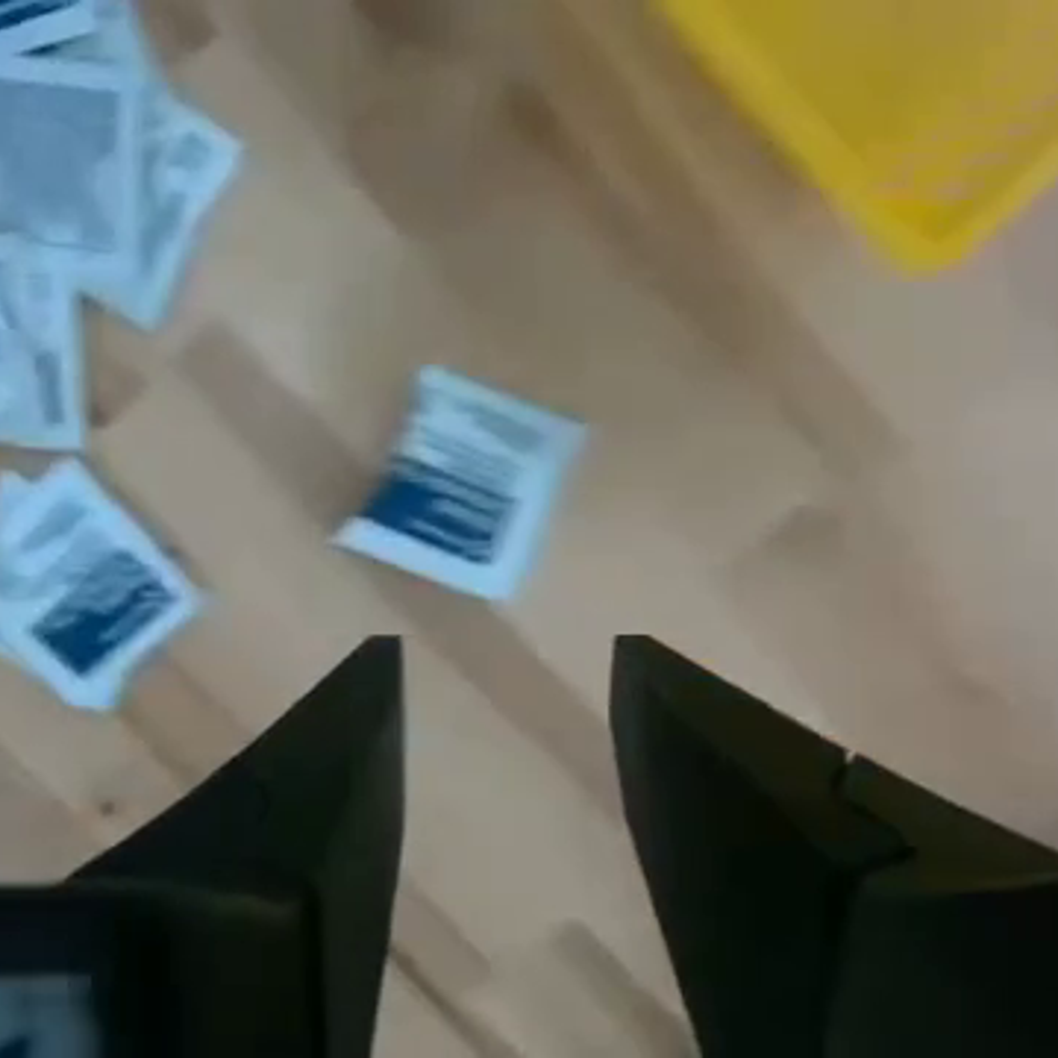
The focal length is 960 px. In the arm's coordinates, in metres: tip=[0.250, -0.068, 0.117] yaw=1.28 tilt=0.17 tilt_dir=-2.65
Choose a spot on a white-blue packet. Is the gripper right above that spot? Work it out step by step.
White-blue packet: pixel (454, 518)
Where the gripper would land: (544, 472)
Gap right in the picture ~ -0.023 m
Gap up in the picture ~ -0.012 m
Picture right, in the arm's axes = (cos(yaw), sin(yaw)) = (cos(1.28), sin(1.28)) = (0.287, 0.958)
Picture up, in the arm's axes = (-sin(yaw), cos(yaw)) = (-0.958, 0.287)
Move = gap right * picture right + gap up * picture up = -0.023 * (0.287, 0.958) + (-0.012) * (-0.958, 0.287) = (0.005, -0.025) m
Goal = tip + move = (0.250, -0.068) + (0.005, -0.025) = (0.255, -0.093) m
Length of the move = sqrt(0.005**2 + (-0.025)**2) = 0.025 m
Lined up (within 0.02 m)? 0.025 >= 0.02, so no
